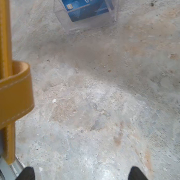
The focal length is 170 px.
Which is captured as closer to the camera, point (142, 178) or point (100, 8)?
point (142, 178)

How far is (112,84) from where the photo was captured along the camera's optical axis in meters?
0.263

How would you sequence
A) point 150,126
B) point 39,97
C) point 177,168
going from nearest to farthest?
point 177,168 → point 150,126 → point 39,97

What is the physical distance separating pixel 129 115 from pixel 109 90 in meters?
0.046

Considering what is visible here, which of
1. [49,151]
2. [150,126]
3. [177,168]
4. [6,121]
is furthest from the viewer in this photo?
[49,151]

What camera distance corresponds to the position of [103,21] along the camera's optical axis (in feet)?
0.980

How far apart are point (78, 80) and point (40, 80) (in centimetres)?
10.3

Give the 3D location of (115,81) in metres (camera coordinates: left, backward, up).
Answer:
(-0.036, -0.262, 0.012)

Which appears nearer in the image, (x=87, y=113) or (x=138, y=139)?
(x=138, y=139)

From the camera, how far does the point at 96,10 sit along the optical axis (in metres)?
0.295

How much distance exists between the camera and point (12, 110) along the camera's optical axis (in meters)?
0.078

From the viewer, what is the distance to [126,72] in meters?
0.255

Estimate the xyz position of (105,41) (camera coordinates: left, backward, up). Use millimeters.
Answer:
(-24, -289, 76)

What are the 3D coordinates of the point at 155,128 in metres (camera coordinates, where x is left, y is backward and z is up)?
(-0.077, -0.220, -0.042)

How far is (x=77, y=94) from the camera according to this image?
0.296 meters

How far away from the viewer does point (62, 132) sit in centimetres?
29.6

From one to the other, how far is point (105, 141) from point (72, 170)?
2.69 inches

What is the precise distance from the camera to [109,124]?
0.828ft

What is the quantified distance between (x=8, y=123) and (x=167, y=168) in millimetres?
187

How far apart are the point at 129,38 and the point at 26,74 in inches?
8.40

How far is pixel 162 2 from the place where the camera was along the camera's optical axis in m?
0.248

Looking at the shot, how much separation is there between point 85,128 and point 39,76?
0.159 meters

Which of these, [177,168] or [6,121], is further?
[177,168]
